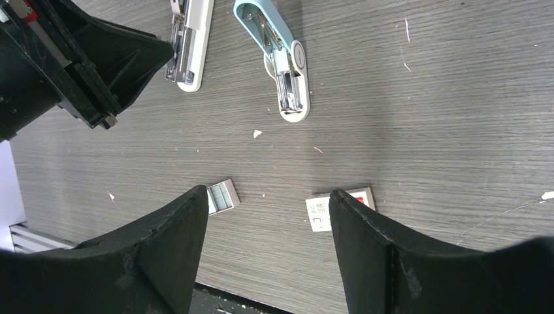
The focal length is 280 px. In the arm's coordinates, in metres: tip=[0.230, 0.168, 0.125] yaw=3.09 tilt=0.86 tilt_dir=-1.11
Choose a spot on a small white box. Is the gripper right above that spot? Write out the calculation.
Small white box: pixel (318, 202)
Going straight down, the gripper lands at: (334, 163)
Offset right in the image ≈ -0.008 m
Offset up in the image ≈ -0.032 m
Image right, in the arm's axes = (cos(yaw), sin(yaw)) = (cos(3.09), sin(3.09)) = (-0.999, 0.052)
Image up, in the arm's axes = (-sin(yaw), cos(yaw)) = (-0.052, -0.999)
Move = offset right × image right + offset up × image up = -0.008 × (-0.999, 0.052) + (-0.032) × (-0.052, -0.999) = (0.010, 0.032) m
New position = tip + move = (0.230, 0.168) + (0.010, 0.032) = (0.240, 0.200) m
Length of the move = √(0.010² + 0.032²) = 0.034 m
Lined up (within 0.02 m)? 0.034 ≥ 0.02, so no
